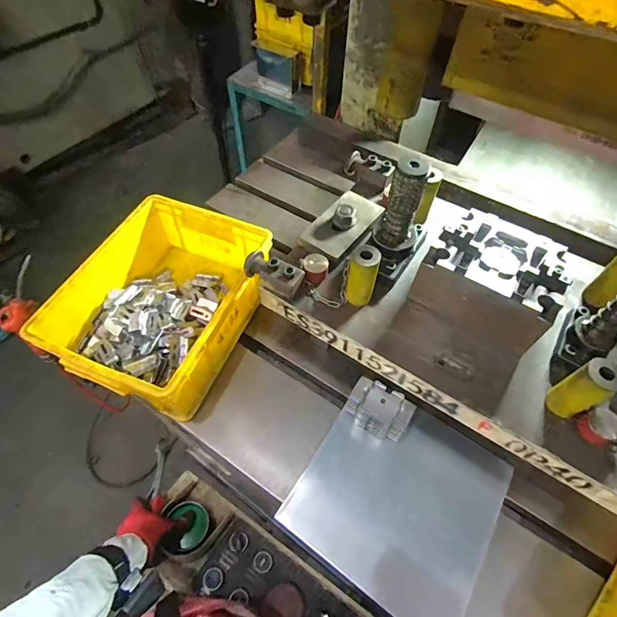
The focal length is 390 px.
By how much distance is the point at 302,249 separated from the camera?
2.216 feet

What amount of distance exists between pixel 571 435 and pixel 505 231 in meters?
0.284

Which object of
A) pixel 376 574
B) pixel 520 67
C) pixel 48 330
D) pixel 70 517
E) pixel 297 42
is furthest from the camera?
pixel 70 517

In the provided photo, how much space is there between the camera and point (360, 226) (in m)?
0.666

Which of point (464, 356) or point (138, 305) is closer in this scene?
point (464, 356)

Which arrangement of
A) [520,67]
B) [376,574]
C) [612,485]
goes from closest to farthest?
[520,67] < [612,485] < [376,574]

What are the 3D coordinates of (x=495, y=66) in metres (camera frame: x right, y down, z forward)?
(0.142, -0.184, 0.297)

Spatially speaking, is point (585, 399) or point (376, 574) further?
point (376, 574)

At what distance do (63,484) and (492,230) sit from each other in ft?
6.254

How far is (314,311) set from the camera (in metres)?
0.595

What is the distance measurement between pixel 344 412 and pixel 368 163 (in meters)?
0.467

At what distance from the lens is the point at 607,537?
551 millimetres

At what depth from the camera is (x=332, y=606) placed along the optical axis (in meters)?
0.605

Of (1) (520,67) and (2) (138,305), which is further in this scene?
(2) (138,305)

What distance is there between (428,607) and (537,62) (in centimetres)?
60.4

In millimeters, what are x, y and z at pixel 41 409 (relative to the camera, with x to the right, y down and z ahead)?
(-1189, 450, 1734)

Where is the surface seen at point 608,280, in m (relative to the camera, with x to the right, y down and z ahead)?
(0.433, -0.040, 0.564)

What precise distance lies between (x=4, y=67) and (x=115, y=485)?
2074 millimetres

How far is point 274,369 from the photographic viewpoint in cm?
67.5

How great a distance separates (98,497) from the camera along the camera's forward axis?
1.729 m

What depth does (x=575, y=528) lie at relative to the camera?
559 mm

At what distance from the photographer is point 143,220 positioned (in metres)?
0.731

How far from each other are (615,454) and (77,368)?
723 millimetres
